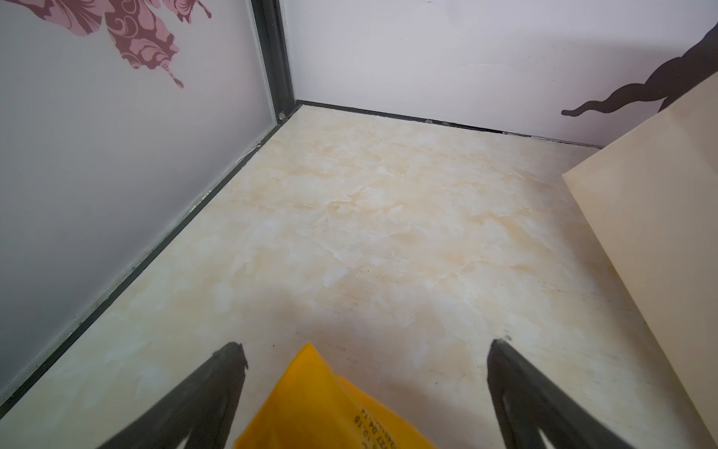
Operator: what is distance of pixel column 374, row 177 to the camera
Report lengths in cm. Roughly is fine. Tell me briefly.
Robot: Roughly 30 cm from the viewpoint.
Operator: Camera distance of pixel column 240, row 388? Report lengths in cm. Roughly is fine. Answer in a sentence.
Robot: It's about 9 cm away.
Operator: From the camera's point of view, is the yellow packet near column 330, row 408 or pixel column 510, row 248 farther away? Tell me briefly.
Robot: Probably pixel column 510, row 248.
